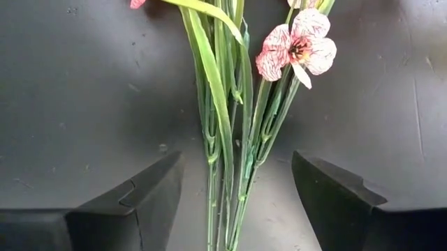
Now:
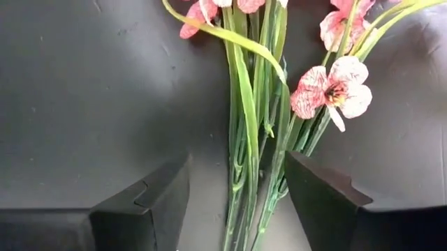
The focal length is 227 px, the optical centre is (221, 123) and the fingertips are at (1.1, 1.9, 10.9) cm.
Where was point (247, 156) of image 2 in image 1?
[218, 127]
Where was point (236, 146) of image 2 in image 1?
[206, 116]
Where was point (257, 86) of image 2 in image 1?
[219, 53]
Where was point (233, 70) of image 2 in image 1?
[192, 38]
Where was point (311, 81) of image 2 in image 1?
[275, 40]
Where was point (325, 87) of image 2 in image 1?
[288, 45]
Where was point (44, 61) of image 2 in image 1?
out of view
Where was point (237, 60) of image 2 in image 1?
[194, 26]
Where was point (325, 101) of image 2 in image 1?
[290, 59]
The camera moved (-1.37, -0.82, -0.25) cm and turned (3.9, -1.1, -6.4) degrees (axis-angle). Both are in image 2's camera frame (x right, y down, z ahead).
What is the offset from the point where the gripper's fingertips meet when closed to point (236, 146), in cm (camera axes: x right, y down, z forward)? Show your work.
In image 1: (206, 116)
Lens distortion: small
Corrected for the turn = (206, 116) rotated by (-3.9, 1.1, 6.4) degrees = (210, 130)
Shift in x = 210 - 236 = -26 px
Pixels from centre = 210 - 221 = -11 px
Depth = (focal length × move right - pixels from centre × move ahead) / shift = (227 × (-1.37) - (-11) × (-0.25)) / (-26) = (-310.99 - 2.75) / (-26) = -313.74 / (-26) = 12.1 cm
Right of the camera = (x - centre x) × depth / focal length = (236 - 221) × 12.1 / 227 = 0.8 cm
Down from the camera = (y - centre y) × depth / focal length = (146 - 123) × 12.1 / 227 = 1.2 cm
From the fingertips = (right, down, depth) - fingertips = (0.8, 1.2, 12.1) - (1.1, 1.9, 10.9) = (-0.3, -0.7, 1.2) cm
Between the fingers? maybe
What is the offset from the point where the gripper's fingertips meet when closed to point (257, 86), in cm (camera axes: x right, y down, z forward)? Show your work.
In image 1: (219, 53)
Lens distortion: small
Corrected for the turn = (219, 53) rotated by (-3.9, 1.1, 6.4) degrees = (230, 70)
Shift in x = 230 - 257 = -27 px
Pixels from centre = 230 - 221 = 9 px
Depth = (focal length × move right - pixels from centre × move ahead) / shift = (227 × (-1.37) - 9 × (-0.25)) / (-27) = (-310.99 - (-2.25)) / (-27) = -308.74 / (-27) = 11.4 cm
Right of the camera = (x - centre x) × depth / focal length = (257 - 221) × 11.4 / 227 = 1.8 cm
Down from the camera = (y - centre y) × depth / focal length = (86 - 123) × 11.4 / 227 = -1.9 cm
From the fingertips = (right, down, depth) - fingertips = (1.8, -1.9, 11.4) - (1.1, 1.9, 10.9) = (0.7, -3.8, 0.5) cm
Between the fingers? no
